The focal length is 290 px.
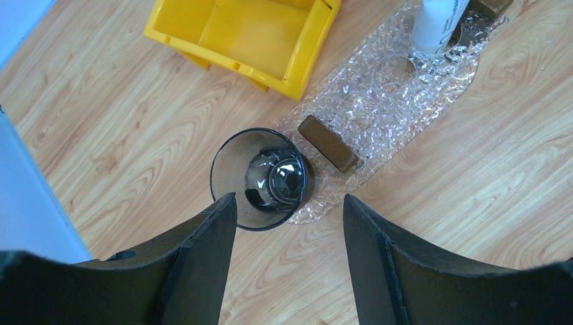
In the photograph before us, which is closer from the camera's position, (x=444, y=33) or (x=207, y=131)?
(x=444, y=33)

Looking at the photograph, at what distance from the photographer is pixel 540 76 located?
0.929 feet

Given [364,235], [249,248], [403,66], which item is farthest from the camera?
[249,248]

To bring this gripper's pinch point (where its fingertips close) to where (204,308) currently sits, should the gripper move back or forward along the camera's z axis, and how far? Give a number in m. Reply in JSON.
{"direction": "back", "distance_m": 0.057}

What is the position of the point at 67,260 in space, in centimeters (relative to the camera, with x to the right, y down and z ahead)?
(-34.0, 14.4, 43.9)

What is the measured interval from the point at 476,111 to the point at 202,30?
1.127 ft

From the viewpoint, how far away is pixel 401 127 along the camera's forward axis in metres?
0.312

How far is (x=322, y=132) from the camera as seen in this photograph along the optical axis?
25.3 cm

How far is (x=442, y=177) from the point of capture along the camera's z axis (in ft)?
0.989

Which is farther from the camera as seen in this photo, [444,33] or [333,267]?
[333,267]

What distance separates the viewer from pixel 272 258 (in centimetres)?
34.4

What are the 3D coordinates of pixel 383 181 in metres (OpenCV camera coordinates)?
(0.099, 0.017, 0.317)

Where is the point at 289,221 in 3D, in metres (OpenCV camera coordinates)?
(-0.003, 0.065, 0.340)

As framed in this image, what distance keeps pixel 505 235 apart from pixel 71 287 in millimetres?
345

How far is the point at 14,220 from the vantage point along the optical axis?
0.425 meters

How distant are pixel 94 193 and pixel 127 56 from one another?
20.4 centimetres

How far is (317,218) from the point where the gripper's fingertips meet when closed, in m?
0.190

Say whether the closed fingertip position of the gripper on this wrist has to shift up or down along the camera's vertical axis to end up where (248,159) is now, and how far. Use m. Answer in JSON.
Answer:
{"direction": "up", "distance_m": 0.023}

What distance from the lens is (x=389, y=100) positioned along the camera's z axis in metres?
0.316

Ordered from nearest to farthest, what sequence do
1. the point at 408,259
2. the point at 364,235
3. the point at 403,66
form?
the point at 408,259
the point at 364,235
the point at 403,66

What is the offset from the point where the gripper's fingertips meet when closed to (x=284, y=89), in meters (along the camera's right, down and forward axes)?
(-0.006, -0.097, 0.155)

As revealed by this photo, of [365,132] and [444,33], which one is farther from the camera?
[365,132]

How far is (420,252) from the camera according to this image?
0.258 feet

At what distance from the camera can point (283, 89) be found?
11.95 inches

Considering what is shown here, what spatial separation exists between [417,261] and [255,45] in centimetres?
35.0

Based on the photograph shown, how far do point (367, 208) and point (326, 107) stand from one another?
230mm

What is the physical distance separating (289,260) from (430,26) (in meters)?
0.268
